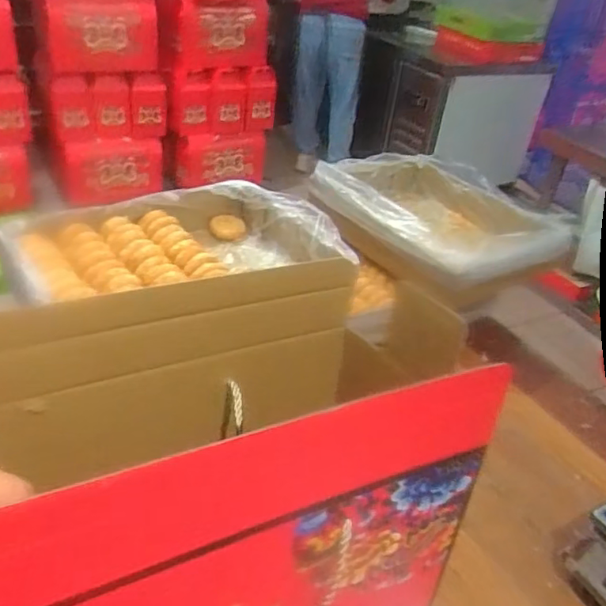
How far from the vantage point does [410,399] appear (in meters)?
0.284

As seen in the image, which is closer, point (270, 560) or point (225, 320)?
point (270, 560)

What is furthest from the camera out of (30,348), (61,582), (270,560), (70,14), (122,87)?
(122,87)

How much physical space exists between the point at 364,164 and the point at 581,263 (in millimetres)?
1664

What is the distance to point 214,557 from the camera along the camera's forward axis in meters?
0.269

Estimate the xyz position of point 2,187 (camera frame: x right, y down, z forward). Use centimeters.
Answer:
(-125.3, -48.0, 240.8)

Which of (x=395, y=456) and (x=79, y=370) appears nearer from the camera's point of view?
(x=395, y=456)

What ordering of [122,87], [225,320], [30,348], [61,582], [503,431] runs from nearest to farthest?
[61,582], [30,348], [225,320], [503,431], [122,87]

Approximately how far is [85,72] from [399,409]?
2.560 meters

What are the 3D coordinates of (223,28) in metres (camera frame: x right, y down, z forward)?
(-0.357, -1.233, 2.588)

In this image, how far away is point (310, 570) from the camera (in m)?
0.316

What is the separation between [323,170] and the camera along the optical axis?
1.205 m

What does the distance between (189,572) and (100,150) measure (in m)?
2.669

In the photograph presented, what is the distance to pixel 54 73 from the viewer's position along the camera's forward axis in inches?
95.28

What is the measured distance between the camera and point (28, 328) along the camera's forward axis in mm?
320

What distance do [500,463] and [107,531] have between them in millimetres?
756

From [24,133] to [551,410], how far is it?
2404 mm

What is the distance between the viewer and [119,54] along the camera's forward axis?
2367 millimetres

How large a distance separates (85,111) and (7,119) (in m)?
0.321

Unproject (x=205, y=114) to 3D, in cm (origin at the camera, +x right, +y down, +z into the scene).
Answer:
(-45.4, -87.8, 268.5)

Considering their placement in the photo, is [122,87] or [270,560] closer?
[270,560]

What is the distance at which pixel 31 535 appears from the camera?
209 mm

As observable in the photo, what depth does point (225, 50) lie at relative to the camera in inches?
104.41
